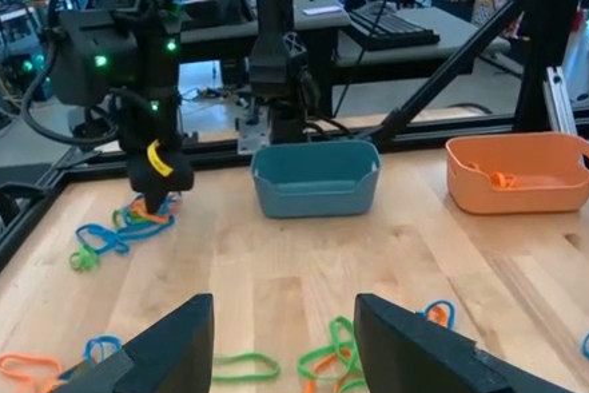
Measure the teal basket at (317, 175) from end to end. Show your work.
True size ≈ 14.2 cm
Opposite edges: (254, 181), (377, 177)
Size in pixels = √((377 - 254)² + (181 - 177)²) = 123 px
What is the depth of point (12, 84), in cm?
424.4
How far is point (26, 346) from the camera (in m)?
0.399
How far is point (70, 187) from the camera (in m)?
0.678
